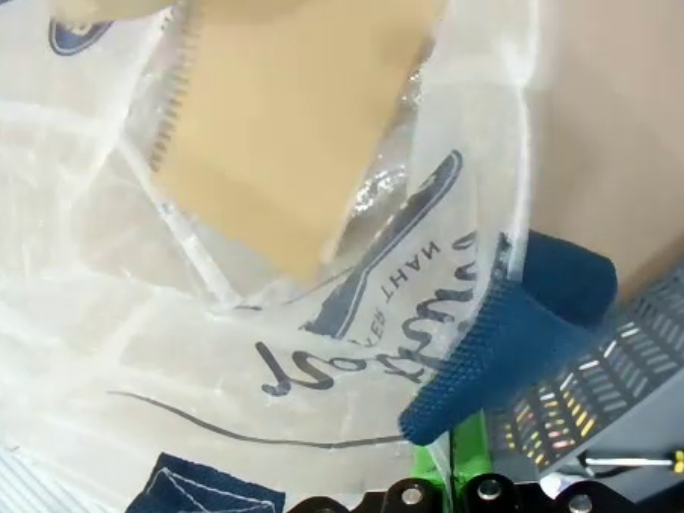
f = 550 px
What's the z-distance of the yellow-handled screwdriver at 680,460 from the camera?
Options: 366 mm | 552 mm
366 mm
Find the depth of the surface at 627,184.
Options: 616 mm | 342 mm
342 mm
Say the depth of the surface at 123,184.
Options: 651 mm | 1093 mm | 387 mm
387 mm
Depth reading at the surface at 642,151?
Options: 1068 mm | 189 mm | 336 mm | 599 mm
336 mm
